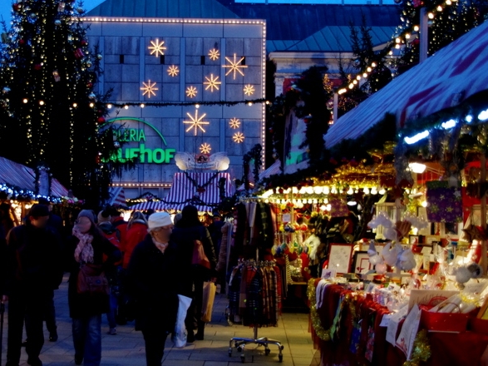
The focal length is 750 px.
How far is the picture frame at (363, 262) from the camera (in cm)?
867.2
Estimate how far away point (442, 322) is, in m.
4.566
